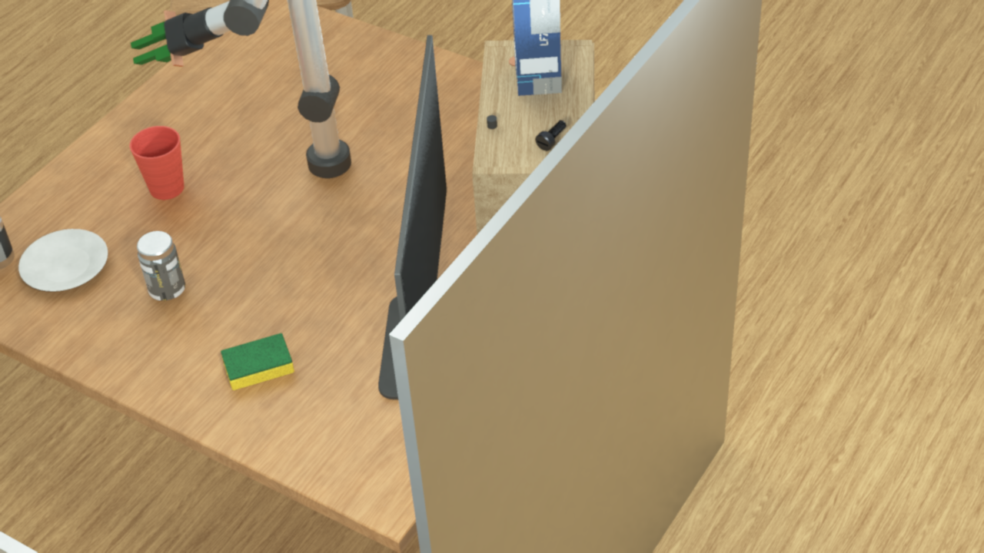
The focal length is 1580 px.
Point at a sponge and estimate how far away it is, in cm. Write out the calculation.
Location: (257, 361)
Edge pixels: (226, 370), (288, 352)
Size in pixels = √((288 - 226)² + (370 - 352)²) = 65 px
Real size ≈ 9.9 cm
Depth = focal length · real size / size in pixels = 1580 · 9.9 / 65 = 240.6 cm
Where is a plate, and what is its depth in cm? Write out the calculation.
Location: (63, 259)
Edge pixels: (20, 274), (105, 245)
Size in pixels = √((105 - 20)² + (274 - 245)²) = 90 px
Real size ≈ 14.7 cm
Depth = focal length · real size / size in pixels = 1580 · 14.7 / 90 = 258.1 cm
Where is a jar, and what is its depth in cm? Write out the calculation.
Location: (161, 266)
Edge pixels: (151, 232), (169, 298)
Size in pixels = √((169 - 151)² + (298 - 232)²) = 68 px
Real size ≈ 11.6 cm
Depth = focal length · real size / size in pixels = 1580 · 11.6 / 68 = 269.5 cm
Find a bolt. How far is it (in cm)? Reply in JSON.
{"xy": [550, 136], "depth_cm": 243.8}
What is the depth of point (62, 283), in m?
2.626
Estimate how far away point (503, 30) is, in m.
4.458
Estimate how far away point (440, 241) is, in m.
2.489
